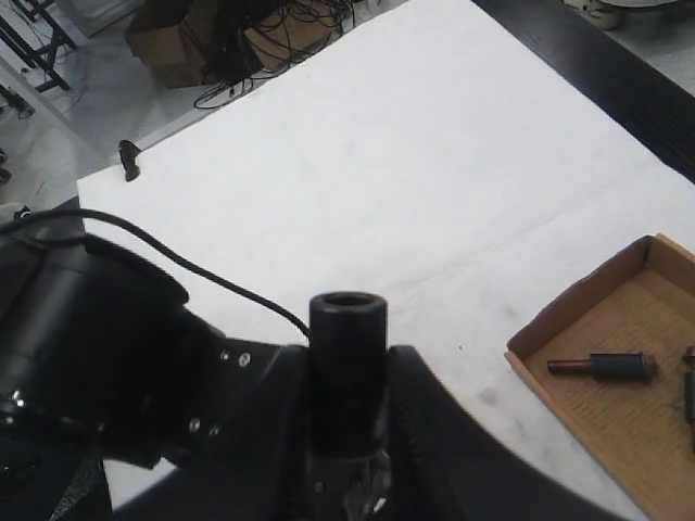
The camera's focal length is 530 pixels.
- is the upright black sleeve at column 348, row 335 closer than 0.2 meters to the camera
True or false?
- true
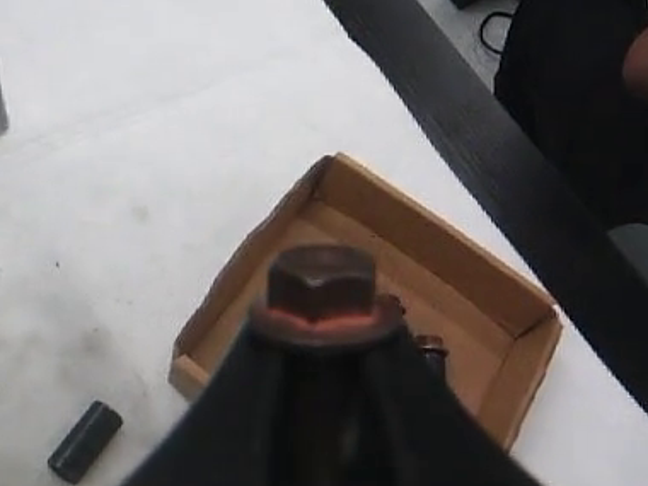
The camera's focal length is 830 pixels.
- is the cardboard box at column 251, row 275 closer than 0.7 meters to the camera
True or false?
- true
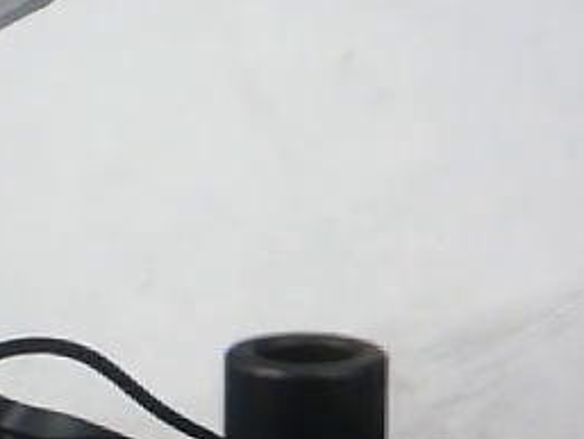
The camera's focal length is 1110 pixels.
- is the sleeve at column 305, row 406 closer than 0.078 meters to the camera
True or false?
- false
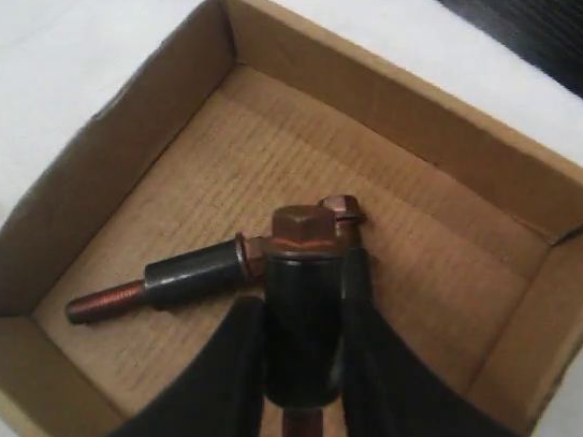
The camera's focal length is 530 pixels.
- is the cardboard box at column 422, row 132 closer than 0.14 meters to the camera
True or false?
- false
